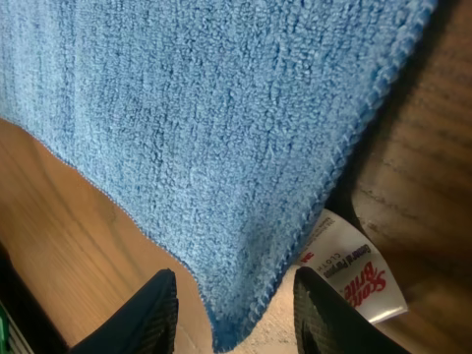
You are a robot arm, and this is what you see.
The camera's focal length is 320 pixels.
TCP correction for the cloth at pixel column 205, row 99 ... Left by 0 inches, up by 2 inches.
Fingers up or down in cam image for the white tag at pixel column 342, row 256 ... Up.
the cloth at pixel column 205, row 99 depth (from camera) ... 4 inches.
